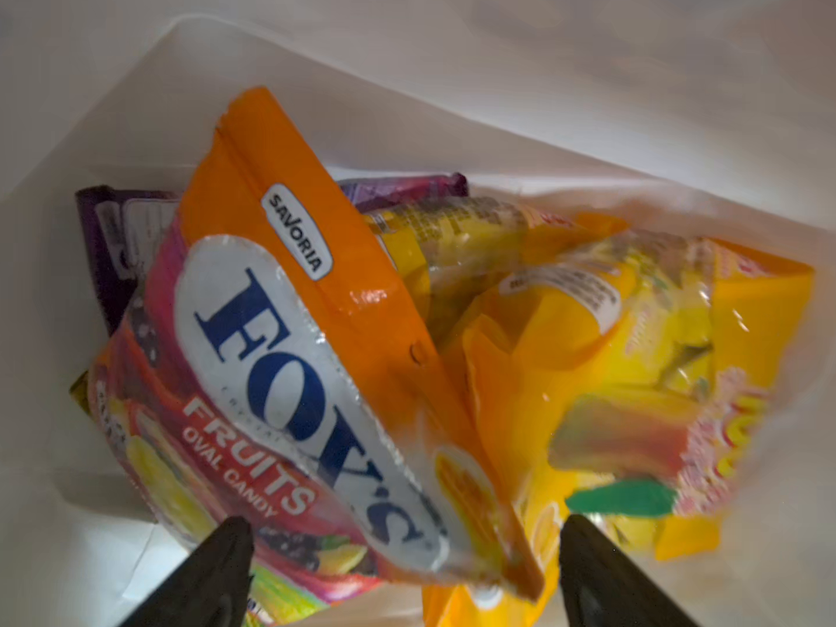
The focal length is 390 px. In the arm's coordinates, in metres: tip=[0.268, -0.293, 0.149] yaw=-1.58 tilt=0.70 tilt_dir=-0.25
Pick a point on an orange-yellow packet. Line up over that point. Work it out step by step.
Orange-yellow packet: at (665, 356)
Spot straight below the gripper: (398, 541)
Error right in the image ≈ 0.099 m
Error up in the image ≈ 0.046 m
Image right, in the arm's axes = (cos(yaw), sin(yaw)) = (cos(-1.58), sin(-1.58)) = (-0.009, -1.000)
Image up, in the arm's axes = (-sin(yaw), cos(yaw)) = (1.000, -0.009)
Move = error right × image right + error up × image up = 0.099 × (-0.009, -1.000) + 0.046 × (1.000, -0.009) = (0.045, -0.099) m
Target = tip + move = (0.268, -0.293) + (0.045, -0.099) = (0.313, -0.392) m
Distance to move = √(0.045² + (-0.099)²) = 0.109 m
Lined up already (within 0.02 m)? 0.109 ≥ 0.02, so no
